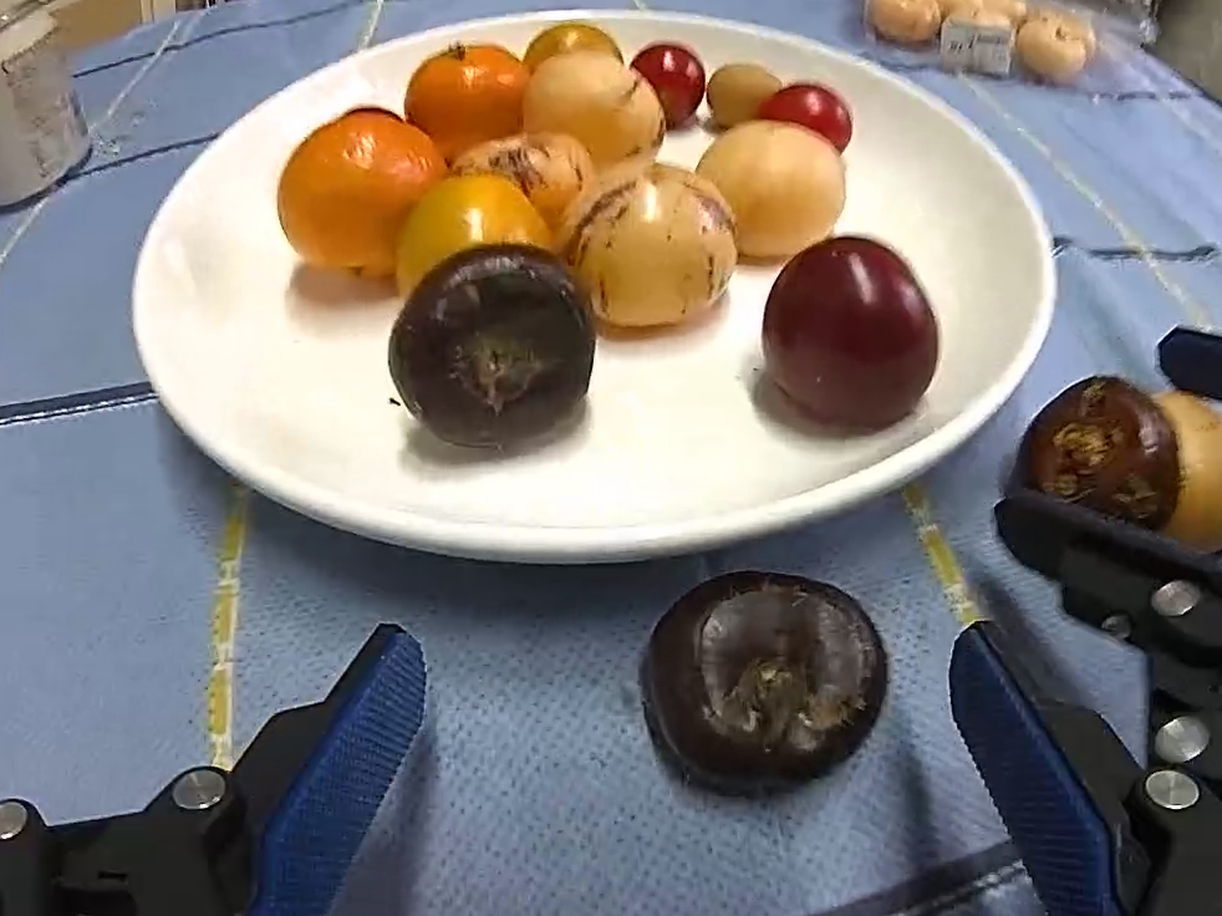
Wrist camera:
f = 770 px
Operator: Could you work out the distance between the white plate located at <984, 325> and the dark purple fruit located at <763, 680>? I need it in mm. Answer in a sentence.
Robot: Between the white plate located at <984, 325> and the dark purple fruit located at <763, 680>, the distance is 109 millimetres.
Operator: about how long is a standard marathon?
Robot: about 42 kilometres, or 26 miles
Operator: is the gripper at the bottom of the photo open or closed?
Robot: it's open, with its two jaws spread apart.
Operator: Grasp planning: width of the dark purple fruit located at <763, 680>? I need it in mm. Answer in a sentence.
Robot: The width across the dark purple fruit located at <763, 680> works out to 42 millimetres.
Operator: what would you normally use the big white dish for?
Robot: serving or holding food
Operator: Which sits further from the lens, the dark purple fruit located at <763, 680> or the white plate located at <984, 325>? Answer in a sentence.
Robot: Comparing the white plate located at <984, 325> with the dark purple fruit located at <763, 680>, the object at greater depth is the white plate.
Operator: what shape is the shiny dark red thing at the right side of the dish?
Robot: it's round, like a ball.
